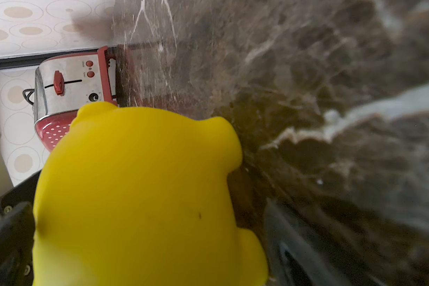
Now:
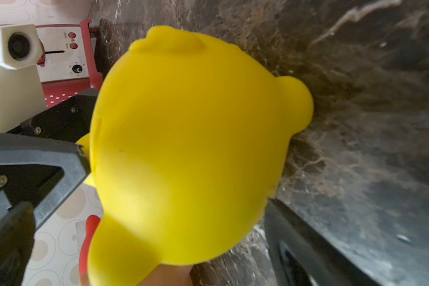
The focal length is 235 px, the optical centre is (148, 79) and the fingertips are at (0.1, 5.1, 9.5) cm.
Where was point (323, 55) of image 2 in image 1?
[270, 166]
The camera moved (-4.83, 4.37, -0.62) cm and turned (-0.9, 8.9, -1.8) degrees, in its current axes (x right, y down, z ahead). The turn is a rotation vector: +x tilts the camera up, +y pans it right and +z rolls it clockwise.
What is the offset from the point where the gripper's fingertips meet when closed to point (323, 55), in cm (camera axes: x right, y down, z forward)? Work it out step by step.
In image 1: (270, 166)
Lens distortion: small
Corrected for the turn = (270, 166) rotated by (0.9, -8.9, 1.8) degrees = (224, 159)
Parallax in y = 159 - 55 = 104 px
Pixels from centre = 159 - 79 = 80 px
Depth = (focal length · move down - pixels from centre · move ahead) / parallax = (235 · 4.37 - 80 · (-0.62)) / 104 = (1026.95 - (-49.6)) / 104 = 1076.55 / 104 = 10.4 cm
Right of the camera = (x - centre x) · depth / focal length = (323 - 148) · 10.4 / 235 = 7.7 cm
Down from the camera = (y - centre y) · depth / focal length = (55 - 79) · 10.4 / 235 = -1.1 cm
From the fingertips = (right, down, depth) - fingertips = (7.7, -1.1, 10.4) - (0.1, 5.1, 9.5) = (7.6, -6.2, 0.9) cm
Between the fingers? no
